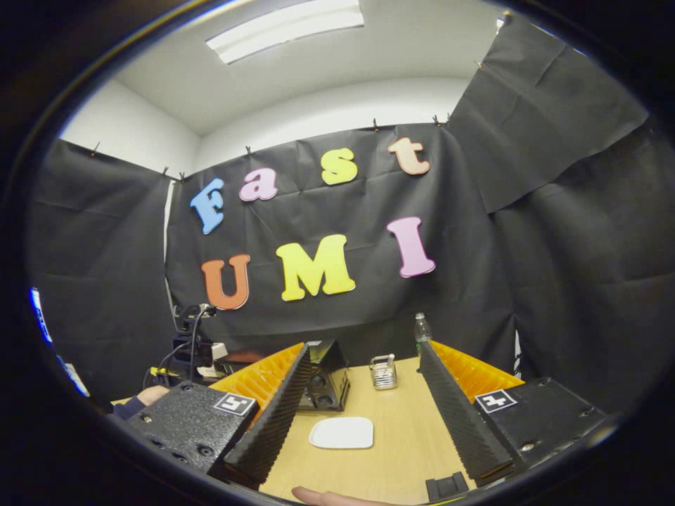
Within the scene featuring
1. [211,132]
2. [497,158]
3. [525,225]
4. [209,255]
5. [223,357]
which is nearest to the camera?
[223,357]

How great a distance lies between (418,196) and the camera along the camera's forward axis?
1.053 metres

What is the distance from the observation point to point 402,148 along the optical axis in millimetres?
1186

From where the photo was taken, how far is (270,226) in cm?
113.1

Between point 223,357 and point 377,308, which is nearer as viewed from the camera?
point 223,357

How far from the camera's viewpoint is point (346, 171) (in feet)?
3.869

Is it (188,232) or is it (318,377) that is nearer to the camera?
(318,377)

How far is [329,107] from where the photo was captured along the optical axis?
5.913 ft

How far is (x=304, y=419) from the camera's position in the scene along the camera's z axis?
39.9 centimetres

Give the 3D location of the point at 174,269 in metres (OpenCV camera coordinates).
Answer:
(-1.021, 0.106, 1.128)

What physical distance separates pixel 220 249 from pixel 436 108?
2215 mm

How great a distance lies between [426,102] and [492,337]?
2.302m

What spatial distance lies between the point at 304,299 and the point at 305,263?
0.623ft

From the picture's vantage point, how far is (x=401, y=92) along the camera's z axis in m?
1.714

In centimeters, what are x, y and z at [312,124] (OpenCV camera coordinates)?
(-26.1, -132.8, 175.1)

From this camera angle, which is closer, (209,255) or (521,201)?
(521,201)

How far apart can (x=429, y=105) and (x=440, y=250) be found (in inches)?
69.85

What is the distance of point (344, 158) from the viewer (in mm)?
1205

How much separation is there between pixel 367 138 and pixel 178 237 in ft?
4.576

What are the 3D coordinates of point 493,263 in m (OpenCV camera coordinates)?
(0.695, 0.053, 0.838)

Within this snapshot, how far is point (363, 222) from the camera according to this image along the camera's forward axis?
1.076m

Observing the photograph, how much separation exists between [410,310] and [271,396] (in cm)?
90.4

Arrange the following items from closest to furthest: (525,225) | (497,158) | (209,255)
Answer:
1. (525,225)
2. (497,158)
3. (209,255)
